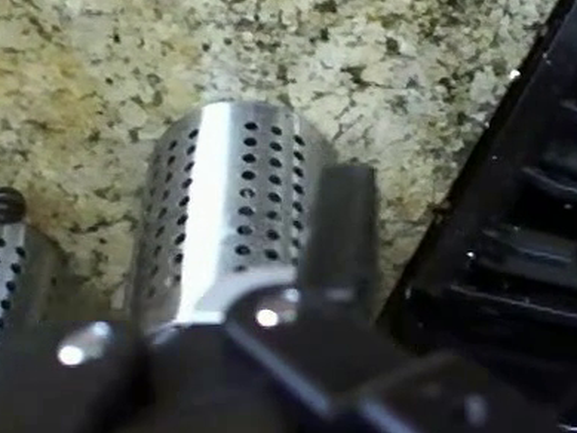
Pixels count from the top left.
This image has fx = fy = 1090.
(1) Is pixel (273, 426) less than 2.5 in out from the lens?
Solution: No
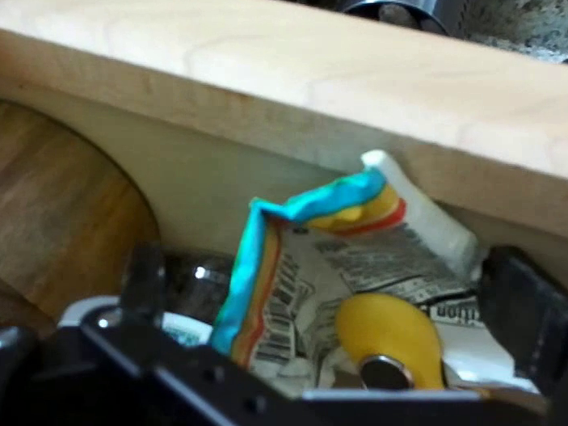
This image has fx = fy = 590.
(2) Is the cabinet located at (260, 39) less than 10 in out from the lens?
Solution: Yes
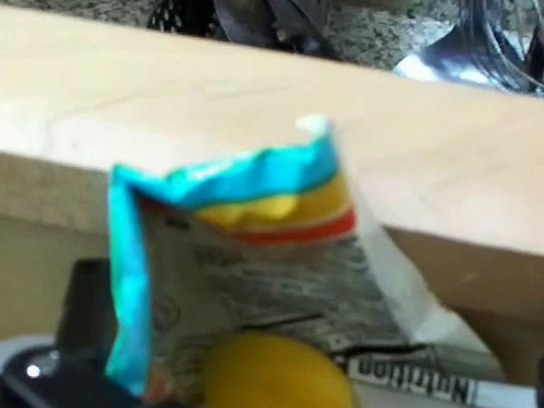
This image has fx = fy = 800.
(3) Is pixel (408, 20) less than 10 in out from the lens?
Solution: No
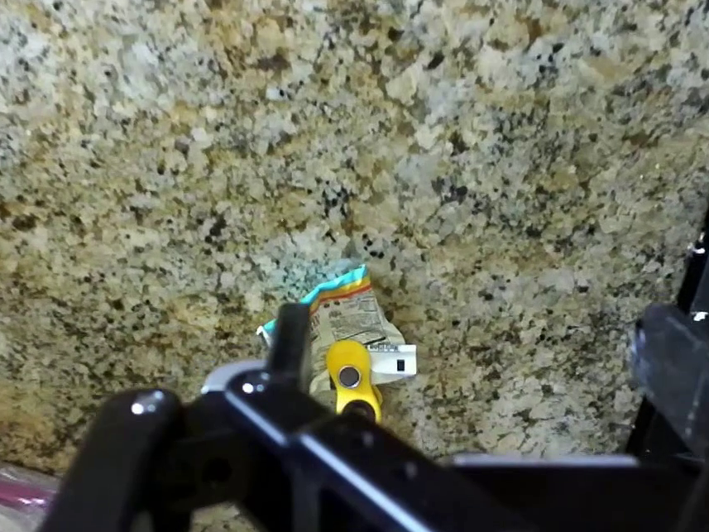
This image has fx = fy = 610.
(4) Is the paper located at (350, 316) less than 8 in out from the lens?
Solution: No
